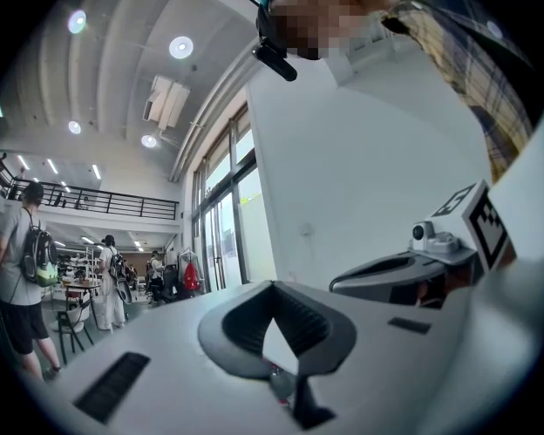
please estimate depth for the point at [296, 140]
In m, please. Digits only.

1.17

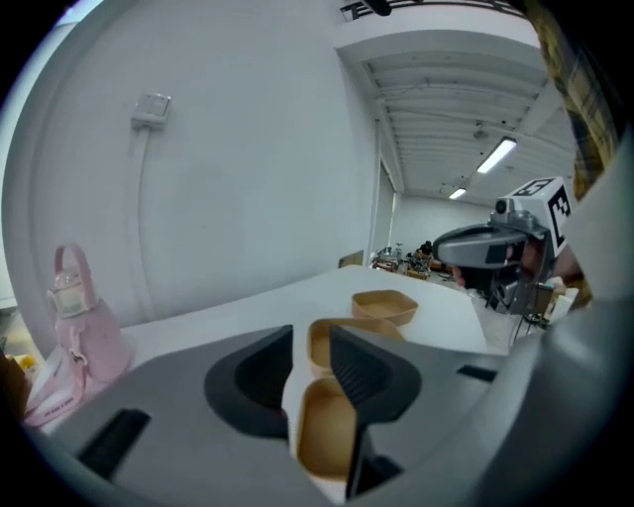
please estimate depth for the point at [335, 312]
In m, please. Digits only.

0.39

